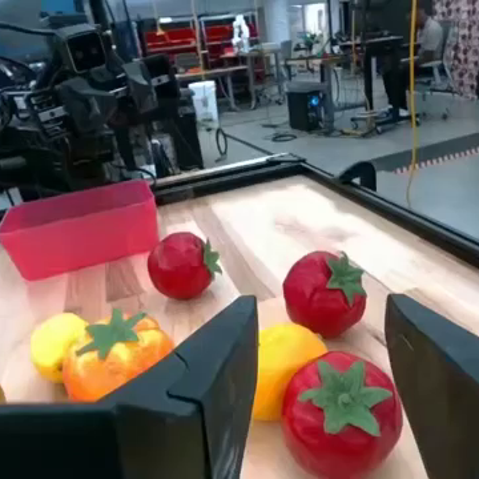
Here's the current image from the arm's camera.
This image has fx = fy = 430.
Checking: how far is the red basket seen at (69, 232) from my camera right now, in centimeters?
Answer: Around 52.2 cm
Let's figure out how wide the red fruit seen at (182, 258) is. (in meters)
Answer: Around 0.064 m
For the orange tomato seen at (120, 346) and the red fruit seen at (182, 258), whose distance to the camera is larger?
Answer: The red fruit
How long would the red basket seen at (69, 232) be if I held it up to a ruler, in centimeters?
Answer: Around 18.0 cm
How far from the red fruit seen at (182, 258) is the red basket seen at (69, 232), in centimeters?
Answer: Around 19.9 cm
